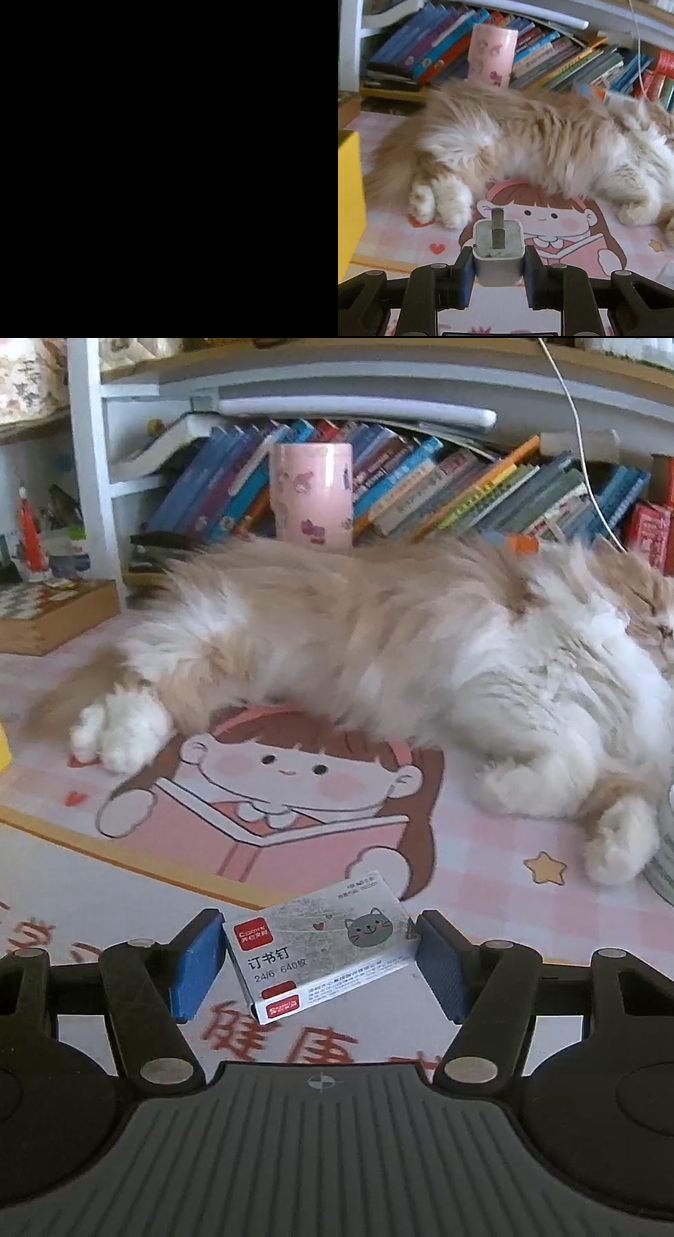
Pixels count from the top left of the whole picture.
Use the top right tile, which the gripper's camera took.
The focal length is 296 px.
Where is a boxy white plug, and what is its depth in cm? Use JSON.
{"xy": [498, 257], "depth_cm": 11.7}
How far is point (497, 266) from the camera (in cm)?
11.7
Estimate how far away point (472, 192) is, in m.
0.372
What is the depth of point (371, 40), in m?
0.557
